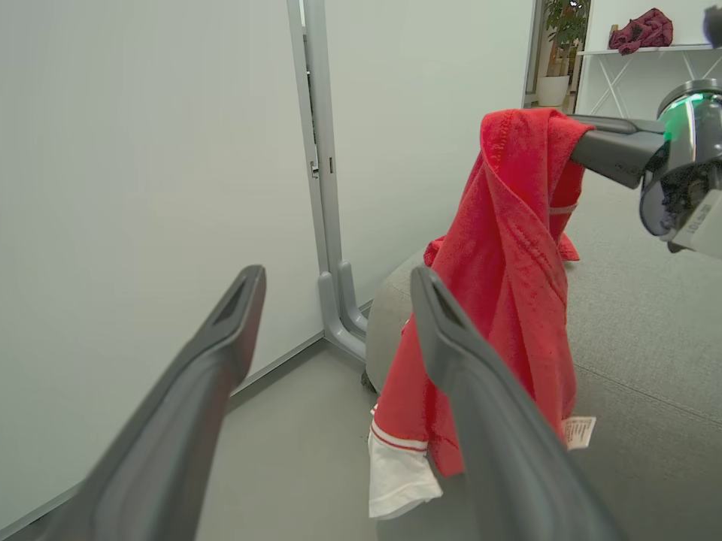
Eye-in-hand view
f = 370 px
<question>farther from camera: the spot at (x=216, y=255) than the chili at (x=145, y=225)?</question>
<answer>no chili visible</answer>
<question>Where along the depth axis is the dark red cloth at (x=641, y=30), counting from the camera (m)? Number only.</question>
<answer>2.907</answer>
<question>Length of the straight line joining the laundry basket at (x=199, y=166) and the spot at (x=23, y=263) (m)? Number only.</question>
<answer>not in view</answer>
